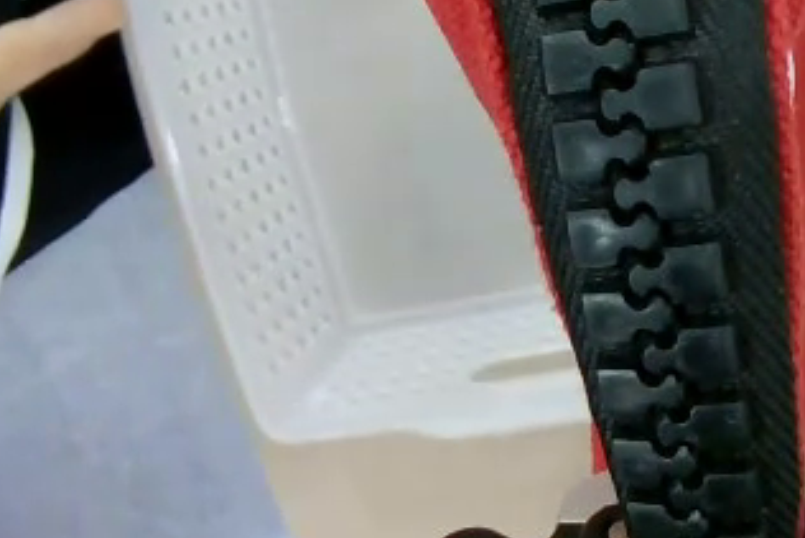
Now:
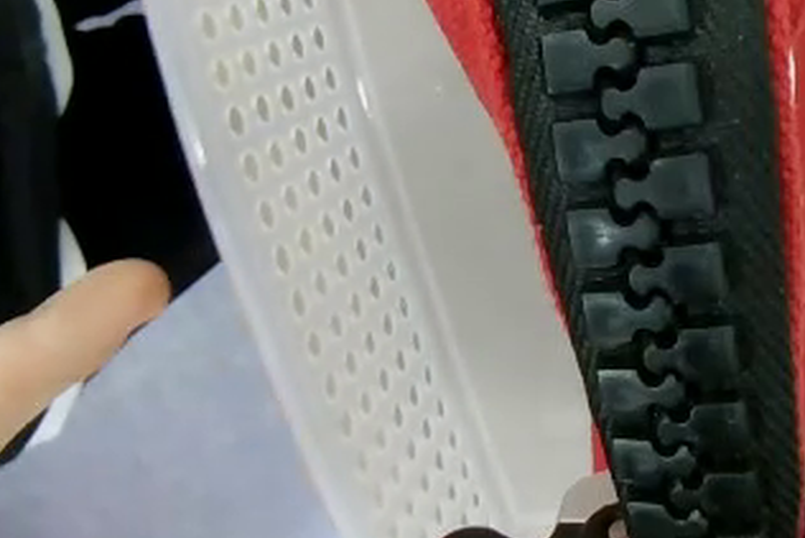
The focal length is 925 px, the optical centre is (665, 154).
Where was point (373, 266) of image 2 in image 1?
[243, 81]
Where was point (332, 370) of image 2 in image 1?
[204, 141]
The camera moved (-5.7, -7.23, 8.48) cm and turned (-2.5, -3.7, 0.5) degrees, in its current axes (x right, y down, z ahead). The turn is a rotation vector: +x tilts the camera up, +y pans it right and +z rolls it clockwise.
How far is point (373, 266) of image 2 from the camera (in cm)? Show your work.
Same point in image 1: (243, 81)
Lens distortion: too large to triangulate
Estimated depth ≈ 25.0 cm
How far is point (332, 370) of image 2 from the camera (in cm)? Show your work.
Same point in image 1: (204, 141)
Lens distortion: too large to triangulate
Estimated depth ≈ 22.4 cm
